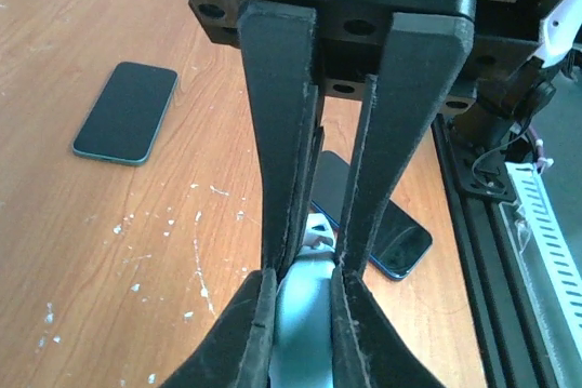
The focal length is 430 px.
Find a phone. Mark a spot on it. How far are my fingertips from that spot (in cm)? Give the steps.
Where the fingertips would meet: at (300, 297), depth ≈ 9.5 cm
Phone: at (121, 125), depth ≈ 43.0 cm
Ahead = object depth - fingertip depth = 43.0 - 9.5 = 33.5 cm
Right of the fingertips ≈ -17.8 cm
Down from the fingertips ≈ -5.2 cm
Distance = √(ahead² + right² + down²) = √(33.5² + (-17.8)² + (-5.2)²) = 38.3 cm
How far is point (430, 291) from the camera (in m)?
0.38
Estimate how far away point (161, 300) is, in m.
0.32
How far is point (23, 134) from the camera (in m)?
0.40
